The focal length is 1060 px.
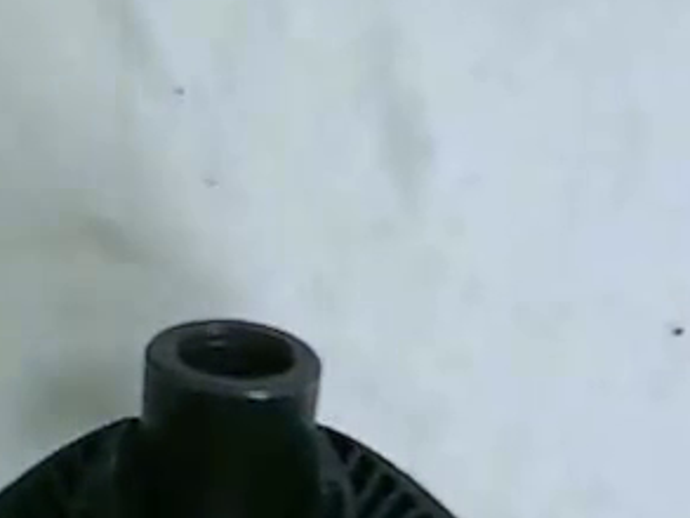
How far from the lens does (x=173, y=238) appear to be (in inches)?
5.56

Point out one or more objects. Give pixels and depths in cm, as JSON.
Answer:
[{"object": "held sleeve", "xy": [229, 382], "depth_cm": 11.6}]

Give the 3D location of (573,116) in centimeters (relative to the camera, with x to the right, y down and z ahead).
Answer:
(3.1, -1.9, 14.9)

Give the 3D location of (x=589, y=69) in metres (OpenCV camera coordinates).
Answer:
(0.033, -0.025, 0.148)

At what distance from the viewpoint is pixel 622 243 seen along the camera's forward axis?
0.152m

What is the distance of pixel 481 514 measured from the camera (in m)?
0.153

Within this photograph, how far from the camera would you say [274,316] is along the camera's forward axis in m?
0.145

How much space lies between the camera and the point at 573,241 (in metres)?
0.151

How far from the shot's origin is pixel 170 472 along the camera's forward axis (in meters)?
0.118

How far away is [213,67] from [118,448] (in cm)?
5.1

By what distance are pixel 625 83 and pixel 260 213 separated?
5.2cm

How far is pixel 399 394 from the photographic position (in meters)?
0.149

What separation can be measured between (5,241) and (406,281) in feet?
0.178

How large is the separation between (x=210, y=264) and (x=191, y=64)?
0.026m

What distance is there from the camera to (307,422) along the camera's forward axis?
0.121 meters
